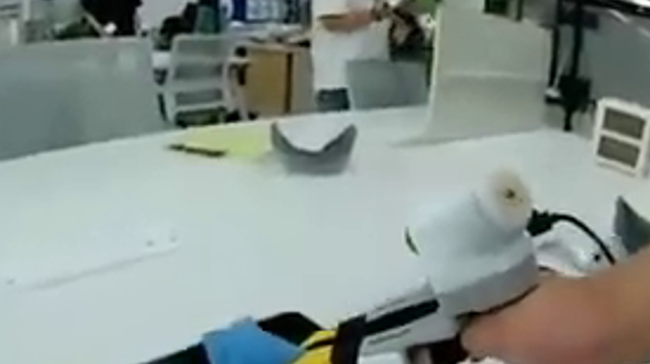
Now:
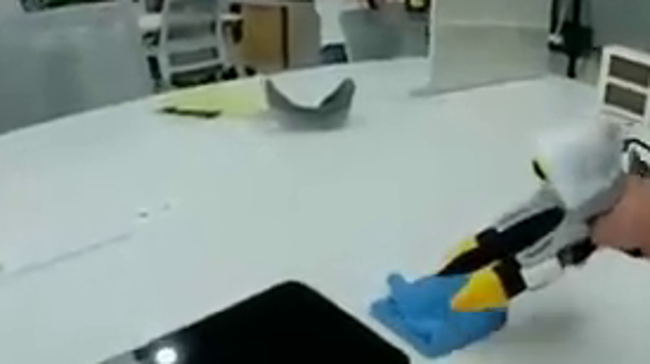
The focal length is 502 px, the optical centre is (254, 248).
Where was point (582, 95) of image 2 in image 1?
[576, 148]
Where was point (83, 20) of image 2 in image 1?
[92, 54]
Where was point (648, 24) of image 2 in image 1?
[647, 78]
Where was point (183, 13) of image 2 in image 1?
[190, 53]
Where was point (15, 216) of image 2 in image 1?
[24, 235]
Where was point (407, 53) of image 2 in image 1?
[412, 101]
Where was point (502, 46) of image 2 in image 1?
[500, 97]
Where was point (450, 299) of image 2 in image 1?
moved
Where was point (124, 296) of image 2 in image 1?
[130, 315]
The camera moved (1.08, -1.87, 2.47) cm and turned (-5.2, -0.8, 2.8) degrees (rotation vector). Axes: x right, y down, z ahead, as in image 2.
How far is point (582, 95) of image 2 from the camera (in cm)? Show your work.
Same point in image 1: (576, 148)
Lens distortion: too large to triangulate
Depth ≈ 132.2 cm
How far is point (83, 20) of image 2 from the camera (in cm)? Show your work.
Same point in image 1: (92, 54)
Lens distortion: too large to triangulate
Depth ≈ 109.7 cm
